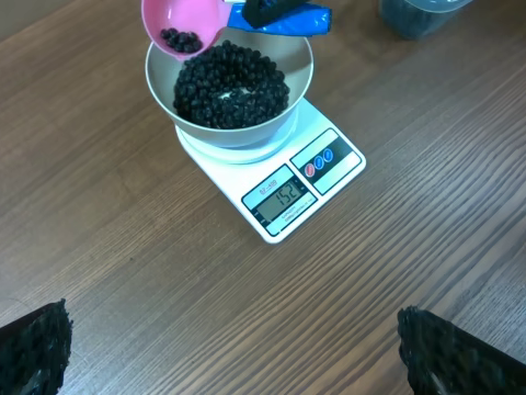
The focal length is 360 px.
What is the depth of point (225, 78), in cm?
40.4
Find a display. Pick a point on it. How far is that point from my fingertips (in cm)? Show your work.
Where the fingertips would meet: at (239, 324), depth: about 9.5 cm
Display: at (287, 193), depth: about 39.1 cm
Forward = object depth - fingertip depth = 39.1 - 9.5 = 29.6 cm
Right of the fingertips: about 4.9 cm
Down from the fingertips: about -3.9 cm
Straight-line distance = sqrt(forward^2 + right^2 + down^2) = sqrt(29.6^2 + 4.9^2 + (-3.9)^2) = 30.3 cm
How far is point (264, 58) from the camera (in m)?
0.411
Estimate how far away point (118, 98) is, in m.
0.462
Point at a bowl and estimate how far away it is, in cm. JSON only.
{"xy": [284, 48], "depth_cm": 38.9}
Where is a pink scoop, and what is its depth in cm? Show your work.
Position in the image: (199, 17)
Opposite edges: (147, 30), (220, 30)
Size in pixels = 220 - 147 = 73 px
Real size: about 6.4 cm
Depth = focal length * real size / size in pixels = 360 * 6.4 / 73 = 31.6 cm
